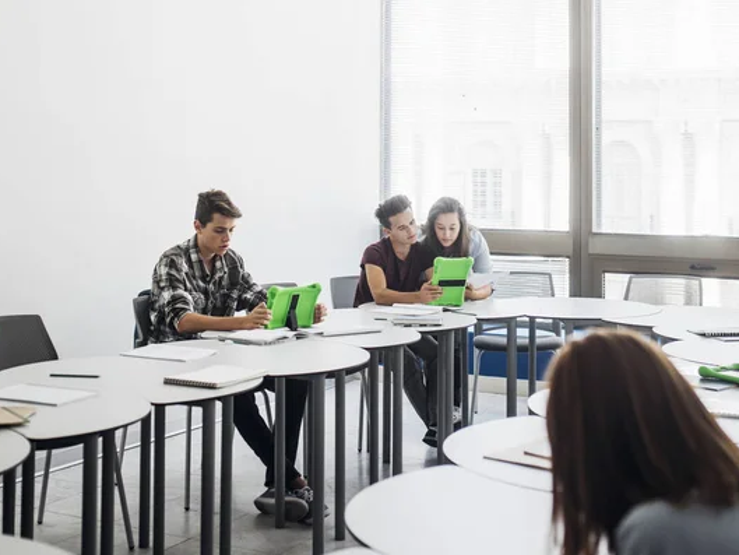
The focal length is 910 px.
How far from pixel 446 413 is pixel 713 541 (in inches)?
128

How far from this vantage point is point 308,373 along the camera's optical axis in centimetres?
285

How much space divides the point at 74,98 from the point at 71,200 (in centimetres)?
46

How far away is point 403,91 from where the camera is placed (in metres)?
6.70

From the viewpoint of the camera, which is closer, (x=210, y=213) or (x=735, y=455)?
(x=735, y=455)

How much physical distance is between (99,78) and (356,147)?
2.54 metres

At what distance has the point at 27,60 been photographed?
153 inches

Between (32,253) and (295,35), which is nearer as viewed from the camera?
(32,253)

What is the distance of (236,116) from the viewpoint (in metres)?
5.24

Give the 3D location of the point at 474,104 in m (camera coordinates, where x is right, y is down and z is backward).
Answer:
(0.74, -1.22, -6.43)

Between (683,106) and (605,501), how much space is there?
16.5 feet

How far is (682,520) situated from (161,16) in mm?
4171

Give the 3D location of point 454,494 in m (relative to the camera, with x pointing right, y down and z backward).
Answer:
(0.16, 0.41, -1.74)

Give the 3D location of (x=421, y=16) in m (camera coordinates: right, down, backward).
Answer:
(0.37, -1.88, -6.57)

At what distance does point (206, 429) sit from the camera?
270 cm

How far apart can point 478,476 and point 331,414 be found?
3663 millimetres

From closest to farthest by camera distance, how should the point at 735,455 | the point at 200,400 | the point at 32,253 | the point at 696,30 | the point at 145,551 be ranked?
the point at 735,455, the point at 200,400, the point at 145,551, the point at 32,253, the point at 696,30

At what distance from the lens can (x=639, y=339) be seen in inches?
47.5

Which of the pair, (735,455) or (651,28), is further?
(651,28)

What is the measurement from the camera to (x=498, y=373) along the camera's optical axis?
20.2 feet

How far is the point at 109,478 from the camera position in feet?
7.97

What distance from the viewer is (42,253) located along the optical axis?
4.00 metres

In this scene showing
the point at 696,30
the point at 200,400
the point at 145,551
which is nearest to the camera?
the point at 200,400
